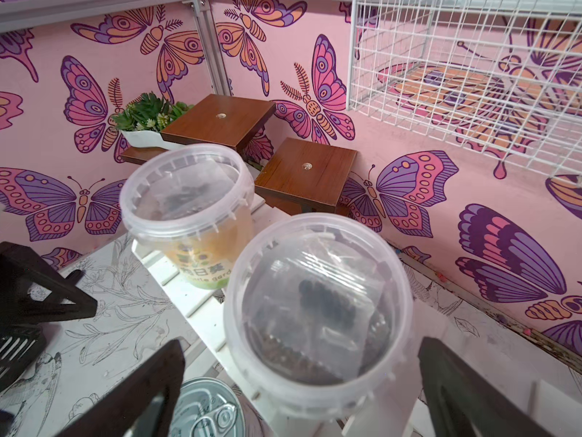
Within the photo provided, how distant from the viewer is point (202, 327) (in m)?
0.15

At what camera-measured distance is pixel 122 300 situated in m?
0.49

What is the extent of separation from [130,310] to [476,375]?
0.55m

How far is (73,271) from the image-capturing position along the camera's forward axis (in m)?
0.53

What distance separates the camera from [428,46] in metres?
0.31

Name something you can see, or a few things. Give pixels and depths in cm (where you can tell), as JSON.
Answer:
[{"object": "clear plastic tub", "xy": [318, 314]}, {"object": "yellow cup", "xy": [186, 204], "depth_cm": 13.2}]

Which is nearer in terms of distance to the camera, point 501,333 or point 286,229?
point 286,229

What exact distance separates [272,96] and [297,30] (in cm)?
15.5

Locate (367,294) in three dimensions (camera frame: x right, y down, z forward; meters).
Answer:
(0.028, 0.026, 0.089)

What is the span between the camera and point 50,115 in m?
0.48

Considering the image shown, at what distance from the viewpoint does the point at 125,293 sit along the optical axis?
499mm

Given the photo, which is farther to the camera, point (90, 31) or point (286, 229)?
point (90, 31)

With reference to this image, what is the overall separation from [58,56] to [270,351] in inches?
24.99

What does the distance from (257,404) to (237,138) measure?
1.120 ft

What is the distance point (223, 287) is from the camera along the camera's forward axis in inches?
6.59

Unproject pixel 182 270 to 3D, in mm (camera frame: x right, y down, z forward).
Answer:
(-64, 29, 150)

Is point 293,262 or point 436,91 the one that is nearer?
point 293,262

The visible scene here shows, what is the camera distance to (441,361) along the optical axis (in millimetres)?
80
